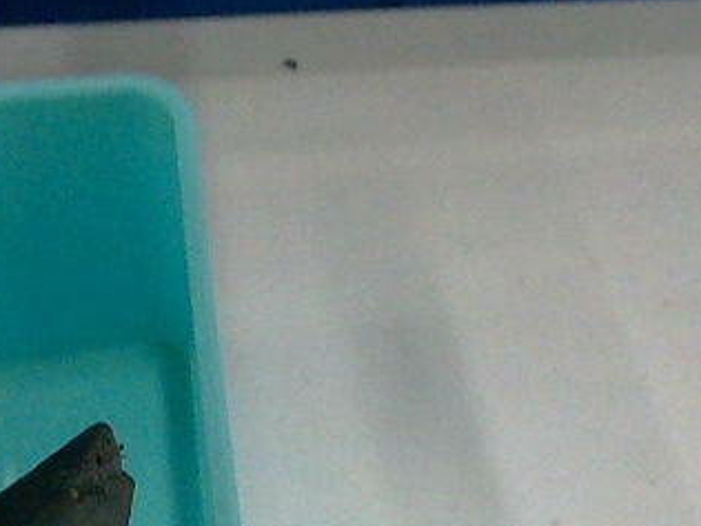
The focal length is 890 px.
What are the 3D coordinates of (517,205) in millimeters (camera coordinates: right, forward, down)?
(61, 316, -21)

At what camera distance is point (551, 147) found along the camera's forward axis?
33.2 centimetres

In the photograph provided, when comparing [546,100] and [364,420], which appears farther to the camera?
[546,100]

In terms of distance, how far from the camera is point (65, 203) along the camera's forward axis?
0.710 ft

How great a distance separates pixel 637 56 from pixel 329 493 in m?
0.228

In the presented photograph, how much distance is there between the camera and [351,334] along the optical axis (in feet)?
0.922

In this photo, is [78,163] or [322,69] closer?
[78,163]

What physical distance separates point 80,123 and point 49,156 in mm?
12

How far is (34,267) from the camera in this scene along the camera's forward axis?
0.762 feet

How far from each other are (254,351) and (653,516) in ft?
0.418

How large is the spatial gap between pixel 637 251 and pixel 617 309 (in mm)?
27

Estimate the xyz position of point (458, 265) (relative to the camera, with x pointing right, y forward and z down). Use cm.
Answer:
(3.7, 29.9, 0.1)

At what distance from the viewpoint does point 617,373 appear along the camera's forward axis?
0.278m

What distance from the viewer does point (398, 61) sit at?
35.4 centimetres

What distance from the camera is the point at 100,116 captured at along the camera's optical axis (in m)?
0.200

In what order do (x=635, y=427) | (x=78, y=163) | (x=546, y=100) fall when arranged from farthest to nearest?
1. (x=546, y=100)
2. (x=635, y=427)
3. (x=78, y=163)

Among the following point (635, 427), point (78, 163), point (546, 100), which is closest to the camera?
point (78, 163)

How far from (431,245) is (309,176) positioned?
51 millimetres

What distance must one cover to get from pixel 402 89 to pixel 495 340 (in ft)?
0.375

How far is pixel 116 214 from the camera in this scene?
0.221 m

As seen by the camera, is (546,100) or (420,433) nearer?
(420,433)

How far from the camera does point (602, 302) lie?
29.3 centimetres

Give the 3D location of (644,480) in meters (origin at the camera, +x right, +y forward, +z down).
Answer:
(0.087, 0.258, 0.064)
